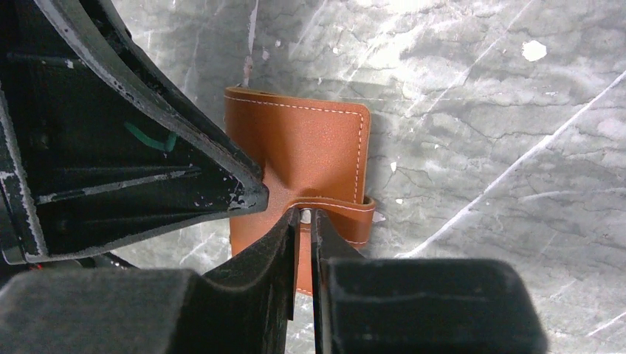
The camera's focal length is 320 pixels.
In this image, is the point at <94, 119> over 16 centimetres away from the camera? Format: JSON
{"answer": false}
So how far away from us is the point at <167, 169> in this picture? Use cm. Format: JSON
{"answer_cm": 11.5}
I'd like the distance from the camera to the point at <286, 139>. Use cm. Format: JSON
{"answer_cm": 15.4}
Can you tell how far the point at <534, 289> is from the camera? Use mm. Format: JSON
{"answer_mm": 144}
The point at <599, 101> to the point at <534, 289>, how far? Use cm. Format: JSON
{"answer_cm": 8.4}
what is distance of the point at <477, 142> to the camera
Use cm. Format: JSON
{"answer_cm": 13.2}
